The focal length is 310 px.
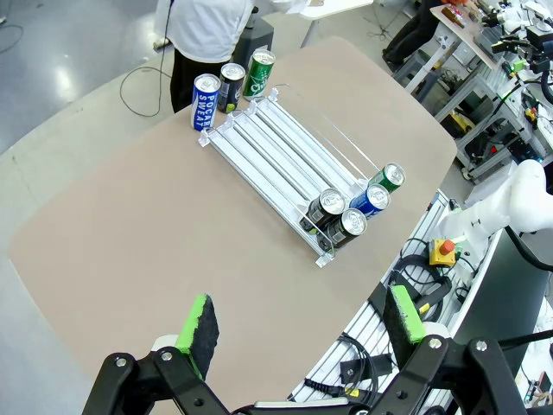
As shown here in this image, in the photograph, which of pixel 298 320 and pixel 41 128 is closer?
pixel 298 320

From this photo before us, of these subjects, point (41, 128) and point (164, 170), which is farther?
point (41, 128)

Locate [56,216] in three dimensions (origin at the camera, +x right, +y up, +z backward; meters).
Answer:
(-0.433, -0.009, -0.513)

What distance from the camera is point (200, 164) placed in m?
0.64

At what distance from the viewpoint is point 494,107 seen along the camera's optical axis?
5.564 ft

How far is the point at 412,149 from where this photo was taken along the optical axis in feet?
2.82

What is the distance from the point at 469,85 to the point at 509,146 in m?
0.58

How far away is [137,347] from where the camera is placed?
478mm

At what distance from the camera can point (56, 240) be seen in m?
0.50

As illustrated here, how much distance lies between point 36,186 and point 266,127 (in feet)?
4.52

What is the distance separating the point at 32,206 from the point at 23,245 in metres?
1.10

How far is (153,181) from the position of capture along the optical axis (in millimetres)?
599

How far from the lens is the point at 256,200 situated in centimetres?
64.8

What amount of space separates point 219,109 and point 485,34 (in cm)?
203.8

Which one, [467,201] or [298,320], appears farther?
[467,201]

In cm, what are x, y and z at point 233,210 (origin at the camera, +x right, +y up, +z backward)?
(-8.5, 0.3, -62.7)

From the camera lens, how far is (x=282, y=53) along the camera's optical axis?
85.57 inches

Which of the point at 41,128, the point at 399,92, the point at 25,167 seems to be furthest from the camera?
the point at 41,128

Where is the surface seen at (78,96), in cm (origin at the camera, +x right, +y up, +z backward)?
(-122.2, 71.4, -157.3)

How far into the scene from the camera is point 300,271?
0.62 meters

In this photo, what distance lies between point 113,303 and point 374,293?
63.6cm

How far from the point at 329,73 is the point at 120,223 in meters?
0.71

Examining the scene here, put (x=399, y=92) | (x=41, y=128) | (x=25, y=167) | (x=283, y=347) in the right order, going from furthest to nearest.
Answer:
1. (x=41, y=128)
2. (x=25, y=167)
3. (x=399, y=92)
4. (x=283, y=347)
